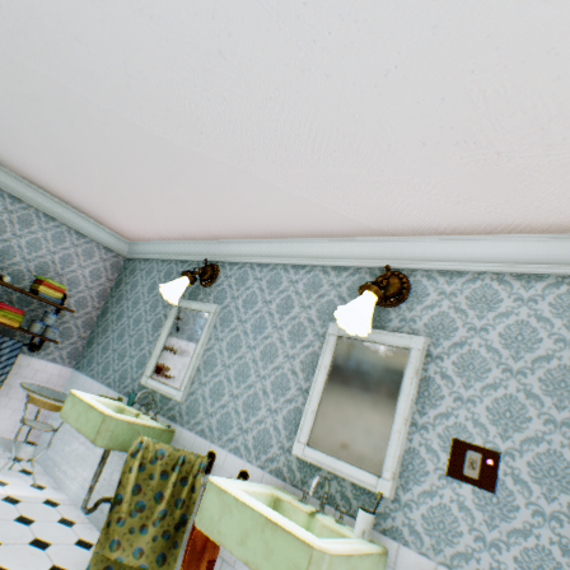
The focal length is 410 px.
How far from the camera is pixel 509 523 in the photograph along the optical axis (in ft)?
7.48

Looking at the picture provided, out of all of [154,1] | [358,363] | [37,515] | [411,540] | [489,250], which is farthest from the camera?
[37,515]

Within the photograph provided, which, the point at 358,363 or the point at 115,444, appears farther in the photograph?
the point at 115,444

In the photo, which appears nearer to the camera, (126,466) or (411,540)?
(411,540)

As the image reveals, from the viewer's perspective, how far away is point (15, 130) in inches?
143

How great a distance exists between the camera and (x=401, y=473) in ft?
8.74

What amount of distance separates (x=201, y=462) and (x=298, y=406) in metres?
0.99

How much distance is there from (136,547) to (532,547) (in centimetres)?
269

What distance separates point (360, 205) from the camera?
9.93 feet

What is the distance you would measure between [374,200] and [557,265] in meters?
1.16

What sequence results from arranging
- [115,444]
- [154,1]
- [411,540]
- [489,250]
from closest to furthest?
[154,1] → [411,540] → [489,250] → [115,444]

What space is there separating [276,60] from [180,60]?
58 centimetres

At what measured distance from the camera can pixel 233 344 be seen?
398 cm

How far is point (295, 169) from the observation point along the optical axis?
2.84m

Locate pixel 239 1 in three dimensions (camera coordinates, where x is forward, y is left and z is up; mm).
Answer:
(1719, 202, 1242)

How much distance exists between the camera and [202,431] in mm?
3739

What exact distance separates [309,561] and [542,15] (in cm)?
243

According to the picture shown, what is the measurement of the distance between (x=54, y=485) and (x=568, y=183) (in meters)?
5.55

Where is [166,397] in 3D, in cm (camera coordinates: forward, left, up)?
(422, 126, -117)

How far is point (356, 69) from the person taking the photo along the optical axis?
1889 millimetres

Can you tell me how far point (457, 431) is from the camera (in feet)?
8.49

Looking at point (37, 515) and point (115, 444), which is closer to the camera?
point (115, 444)

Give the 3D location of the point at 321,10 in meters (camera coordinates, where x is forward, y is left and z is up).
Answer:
(1.66, -0.15, 1.14)
